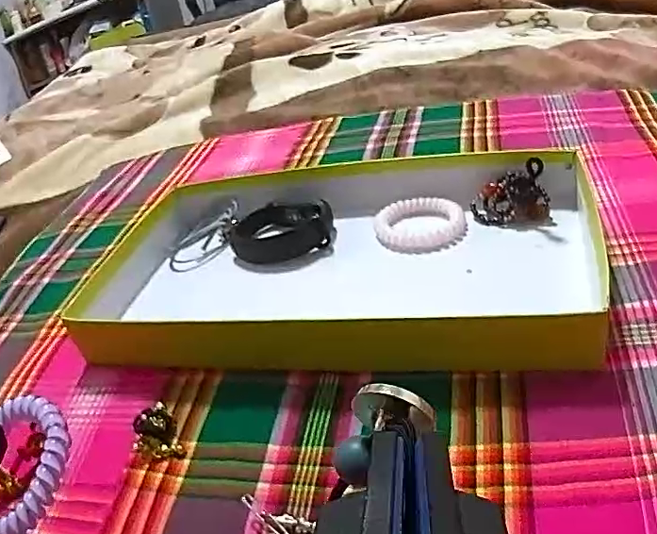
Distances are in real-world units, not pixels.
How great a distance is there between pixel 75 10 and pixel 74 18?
0.118 m

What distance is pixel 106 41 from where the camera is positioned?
227.0cm

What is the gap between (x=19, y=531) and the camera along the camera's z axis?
152mm

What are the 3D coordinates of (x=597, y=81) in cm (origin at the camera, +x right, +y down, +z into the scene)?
(31.9, -23.2, 62.7)

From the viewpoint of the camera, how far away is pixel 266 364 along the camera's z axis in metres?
0.275

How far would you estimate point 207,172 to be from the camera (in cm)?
51.9

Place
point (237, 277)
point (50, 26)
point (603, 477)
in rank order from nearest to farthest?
point (603, 477) → point (237, 277) → point (50, 26)

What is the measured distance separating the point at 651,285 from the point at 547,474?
12.5 centimetres

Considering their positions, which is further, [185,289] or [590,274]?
[185,289]

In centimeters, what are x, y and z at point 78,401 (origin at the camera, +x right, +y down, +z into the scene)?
(-14.0, 7.1, 29.5)

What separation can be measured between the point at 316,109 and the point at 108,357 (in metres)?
0.538

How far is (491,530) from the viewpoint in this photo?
3.34 inches

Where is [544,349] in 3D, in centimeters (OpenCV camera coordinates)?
(8.8, 3.4, 22.5)

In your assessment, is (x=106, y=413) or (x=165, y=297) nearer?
(x=106, y=413)

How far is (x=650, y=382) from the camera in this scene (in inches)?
8.33

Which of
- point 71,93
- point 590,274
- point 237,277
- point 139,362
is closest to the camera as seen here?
point 590,274

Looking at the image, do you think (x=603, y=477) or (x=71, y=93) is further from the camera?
(x=71, y=93)

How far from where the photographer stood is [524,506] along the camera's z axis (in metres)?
0.185

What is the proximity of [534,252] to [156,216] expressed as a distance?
0.832 feet

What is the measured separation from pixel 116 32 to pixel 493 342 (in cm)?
248.4

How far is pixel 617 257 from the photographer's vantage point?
0.932ft

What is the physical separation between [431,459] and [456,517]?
0.061ft

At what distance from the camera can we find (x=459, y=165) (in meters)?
0.350
